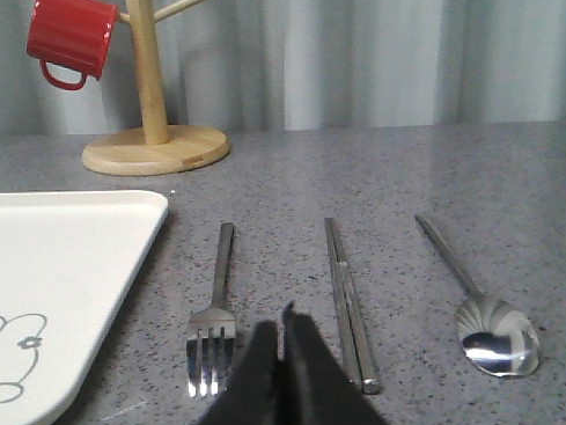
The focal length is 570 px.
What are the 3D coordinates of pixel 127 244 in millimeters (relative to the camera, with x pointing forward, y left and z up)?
(392, 107, -22)

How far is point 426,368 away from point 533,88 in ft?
1.615

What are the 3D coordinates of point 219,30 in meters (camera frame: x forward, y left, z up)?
(0.632, 0.071, 0.202)

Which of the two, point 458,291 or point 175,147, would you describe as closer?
point 458,291

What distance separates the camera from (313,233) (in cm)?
40.4

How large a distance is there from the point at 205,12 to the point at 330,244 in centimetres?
35.9

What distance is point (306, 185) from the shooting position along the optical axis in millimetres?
493

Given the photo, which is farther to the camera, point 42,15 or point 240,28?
point 240,28

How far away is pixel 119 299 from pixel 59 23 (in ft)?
0.992

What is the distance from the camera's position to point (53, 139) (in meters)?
0.657

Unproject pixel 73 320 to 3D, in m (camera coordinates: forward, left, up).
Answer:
(0.308, 0.113, -0.058)

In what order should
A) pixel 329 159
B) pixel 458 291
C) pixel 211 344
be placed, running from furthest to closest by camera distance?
pixel 329 159, pixel 458 291, pixel 211 344

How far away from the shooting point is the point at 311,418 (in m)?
0.078

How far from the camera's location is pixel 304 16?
2.023ft

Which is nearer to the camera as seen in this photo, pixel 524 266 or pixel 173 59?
pixel 524 266

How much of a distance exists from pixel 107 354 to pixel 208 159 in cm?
30.2

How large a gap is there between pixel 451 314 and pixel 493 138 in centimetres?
35.4

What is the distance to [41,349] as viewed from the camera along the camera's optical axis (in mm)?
285

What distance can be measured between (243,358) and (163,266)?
0.911 ft

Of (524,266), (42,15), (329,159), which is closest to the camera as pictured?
(524,266)

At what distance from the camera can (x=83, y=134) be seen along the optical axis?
687mm

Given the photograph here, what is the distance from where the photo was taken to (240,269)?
14.12 inches

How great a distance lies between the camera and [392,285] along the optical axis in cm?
33.5
